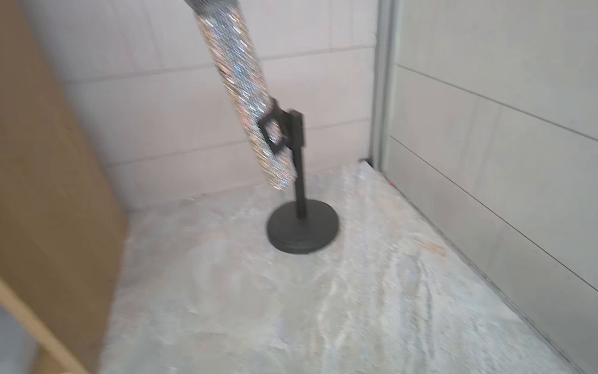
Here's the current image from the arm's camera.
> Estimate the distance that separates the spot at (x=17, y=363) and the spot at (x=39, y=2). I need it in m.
It's about 0.386m.
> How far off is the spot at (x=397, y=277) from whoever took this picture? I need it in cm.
I'd estimate 36.4cm.
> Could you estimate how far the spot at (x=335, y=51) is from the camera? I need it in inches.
Its depth is about 21.0in.
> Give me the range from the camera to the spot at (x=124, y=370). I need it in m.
Around 0.305m.
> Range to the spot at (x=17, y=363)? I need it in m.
Close to 0.277m.
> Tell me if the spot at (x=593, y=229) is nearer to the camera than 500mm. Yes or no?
yes
